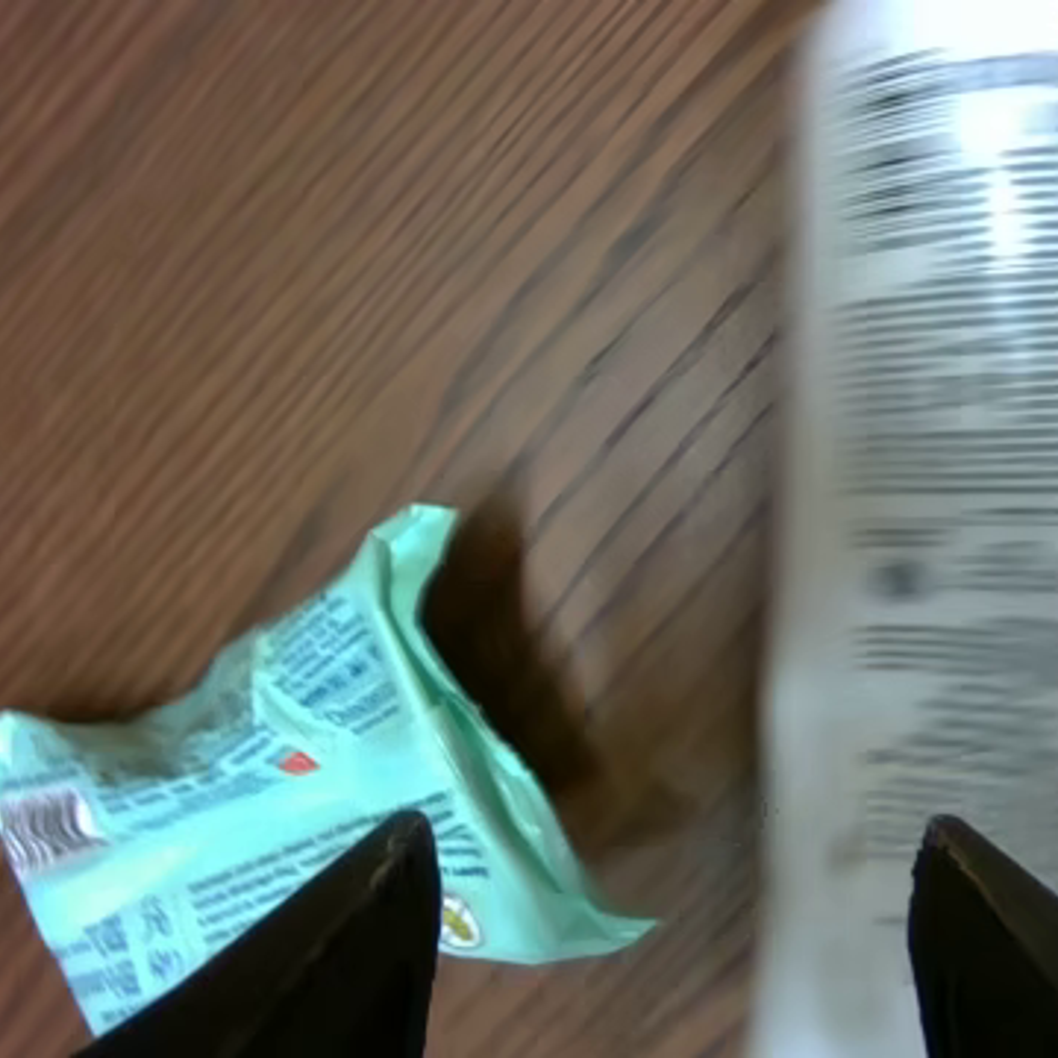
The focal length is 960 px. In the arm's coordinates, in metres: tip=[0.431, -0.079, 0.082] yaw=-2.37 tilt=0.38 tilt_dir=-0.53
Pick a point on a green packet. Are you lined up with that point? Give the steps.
Green packet: pixel (171, 812)
Where the gripper would land: (721, 678)
Error right in the picture ~ -0.102 m
Error up in the picture ~ -0.024 m
Picture right, in the arm's axes = (cos(yaw), sin(yaw)) = (cos(-2.37), sin(-2.37)) = (-0.717, -0.697)
Picture up, in the arm's axes = (-sin(yaw), cos(yaw)) = (0.697, -0.717)
Move = error right * picture right + error up * picture up = -0.102 * (-0.717, -0.697) + (-0.024) * (0.697, -0.717) = (0.056, 0.088) m
Target = tip + move = (0.431, -0.079) + (0.056, 0.088) = (0.487, 0.009) m
Length of the move = sqrt(0.056**2 + 0.088**2) = 0.104 m
Lined up (within 0.02 m)? 0.104 >= 0.02, so no
